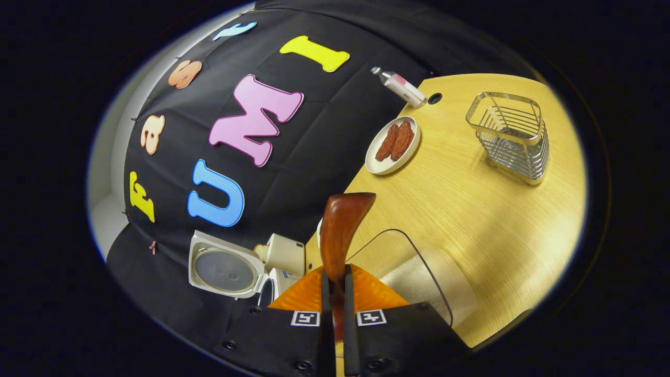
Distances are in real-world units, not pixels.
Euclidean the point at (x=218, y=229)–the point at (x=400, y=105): 1.13 meters
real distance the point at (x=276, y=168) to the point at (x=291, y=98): 0.33 meters
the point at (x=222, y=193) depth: 0.66 meters
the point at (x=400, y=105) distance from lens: 0.60 meters
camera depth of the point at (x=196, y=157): 0.56 meters
